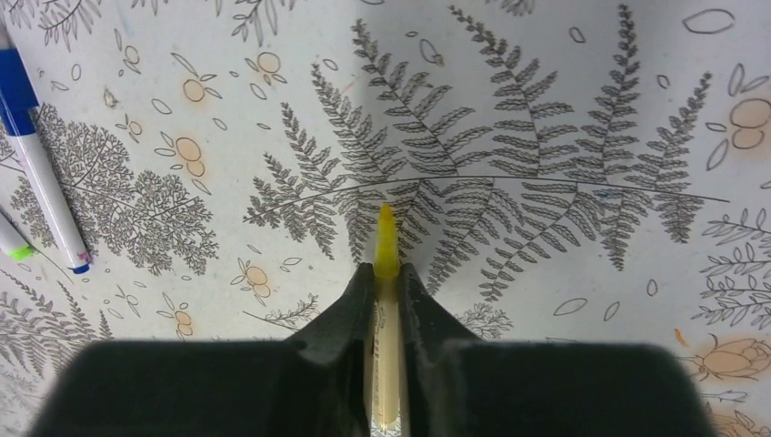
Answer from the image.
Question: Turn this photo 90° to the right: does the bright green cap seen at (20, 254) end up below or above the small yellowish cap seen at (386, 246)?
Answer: Above

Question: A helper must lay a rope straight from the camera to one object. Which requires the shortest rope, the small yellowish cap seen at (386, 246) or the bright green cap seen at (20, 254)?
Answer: The small yellowish cap

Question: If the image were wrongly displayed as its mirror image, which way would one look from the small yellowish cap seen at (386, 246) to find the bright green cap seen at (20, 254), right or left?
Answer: Right

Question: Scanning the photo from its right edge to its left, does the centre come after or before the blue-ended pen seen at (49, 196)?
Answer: Before

